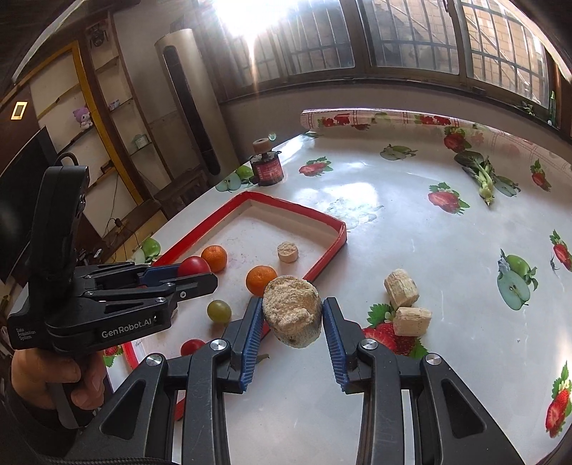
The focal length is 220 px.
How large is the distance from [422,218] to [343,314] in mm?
181

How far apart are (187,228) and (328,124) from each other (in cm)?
41.4

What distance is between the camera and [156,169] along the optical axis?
1.662 metres

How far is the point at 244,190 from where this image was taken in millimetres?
436

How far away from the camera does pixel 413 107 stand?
89.7cm

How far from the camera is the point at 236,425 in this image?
145mm

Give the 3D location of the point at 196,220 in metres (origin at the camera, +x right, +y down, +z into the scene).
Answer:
(-0.181, -0.050, 0.389)

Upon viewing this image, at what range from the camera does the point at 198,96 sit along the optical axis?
55.39 inches

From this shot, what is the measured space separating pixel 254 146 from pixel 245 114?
5.521 feet

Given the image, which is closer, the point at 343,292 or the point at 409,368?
the point at 409,368

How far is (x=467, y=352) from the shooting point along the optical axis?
0.139 metres

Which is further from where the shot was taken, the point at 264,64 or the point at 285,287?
the point at 264,64

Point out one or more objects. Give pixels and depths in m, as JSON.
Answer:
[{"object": "crumbly beige chunk", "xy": [291, 309], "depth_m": 0.109}]

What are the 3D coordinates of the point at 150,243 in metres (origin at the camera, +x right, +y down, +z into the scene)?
(-0.266, -0.006, 0.354)

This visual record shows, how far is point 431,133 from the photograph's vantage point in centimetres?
40.8

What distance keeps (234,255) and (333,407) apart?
0.228m

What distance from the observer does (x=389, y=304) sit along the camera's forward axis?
7.95 inches

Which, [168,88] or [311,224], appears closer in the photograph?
[311,224]
